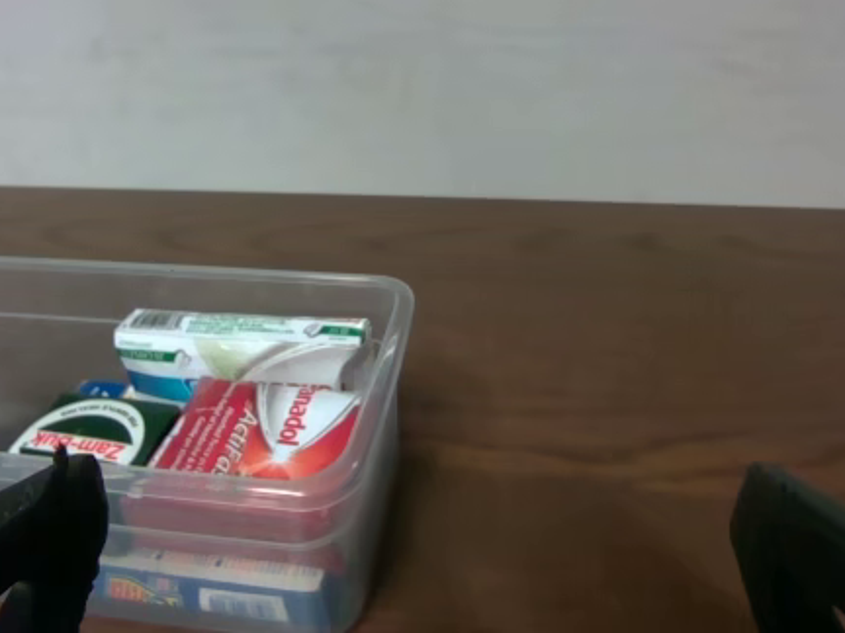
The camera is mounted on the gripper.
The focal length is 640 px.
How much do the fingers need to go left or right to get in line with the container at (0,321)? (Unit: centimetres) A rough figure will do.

Probably 23 centimetres to the left.

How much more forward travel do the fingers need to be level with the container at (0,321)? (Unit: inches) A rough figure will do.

Close to 9 inches.

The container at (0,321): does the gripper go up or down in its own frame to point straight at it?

It's down in the gripper's frame.

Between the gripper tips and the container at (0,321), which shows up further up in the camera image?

The container at (0,321) is further up in the camera image.

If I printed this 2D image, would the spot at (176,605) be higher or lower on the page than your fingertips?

In the 2D image, the spot at (176,605) appears lower than the fingertips.

